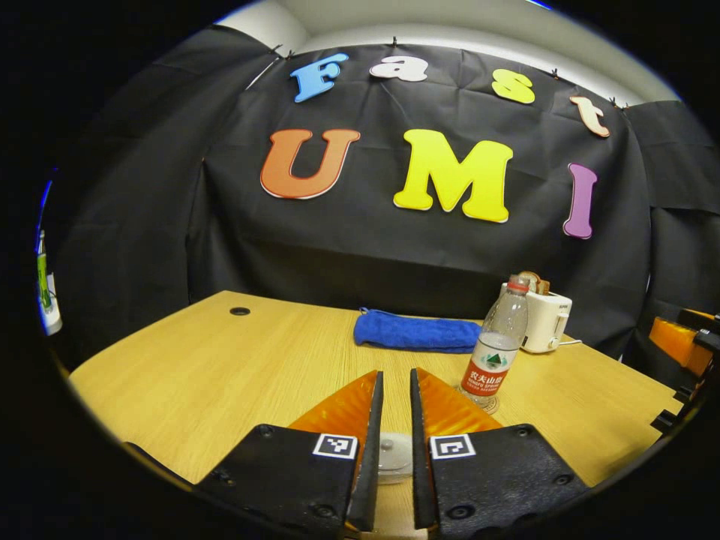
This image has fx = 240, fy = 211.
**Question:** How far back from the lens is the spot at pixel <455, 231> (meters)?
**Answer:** 0.614 m from the camera.

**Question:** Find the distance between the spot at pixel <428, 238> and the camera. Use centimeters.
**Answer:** I'd estimate 62.5 cm.

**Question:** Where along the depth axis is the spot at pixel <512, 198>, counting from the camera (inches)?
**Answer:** It's roughly 23.0 in from the lens.

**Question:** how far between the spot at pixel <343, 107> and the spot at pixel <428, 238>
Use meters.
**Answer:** About 0.604 m.

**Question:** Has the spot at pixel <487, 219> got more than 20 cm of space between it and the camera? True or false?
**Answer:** True

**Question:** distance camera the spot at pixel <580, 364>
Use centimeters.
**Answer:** I'd say 33.4 cm.

